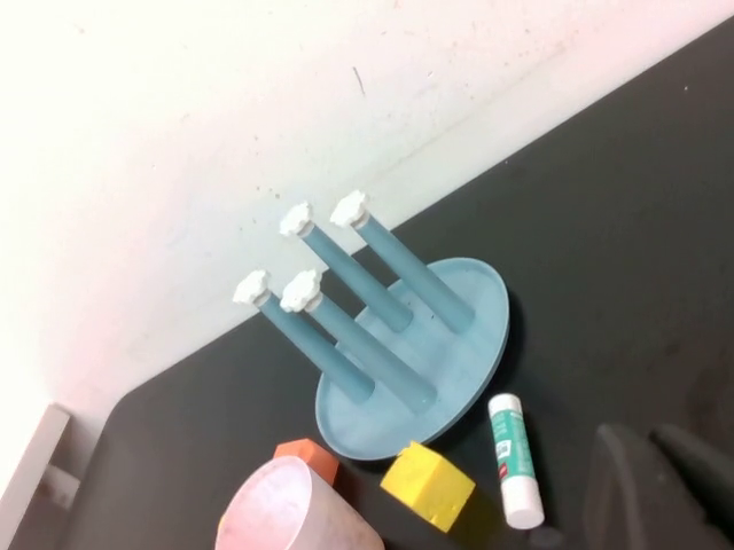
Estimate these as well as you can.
is point (145, 86) behind the cup @ (293, 511) depth-wise
Answer in JSON. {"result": true}
Based on this photo, what's the distance between the stand @ (465, 345) and the cup @ (293, 511)? (Unit: centimeters) A rough figure will do. Answer in JSON. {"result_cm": 16}
What's the z-distance of point (514, 272) from the camera? (Unit: centimeters) A rough figure will do. Answer in JSON. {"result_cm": 48}
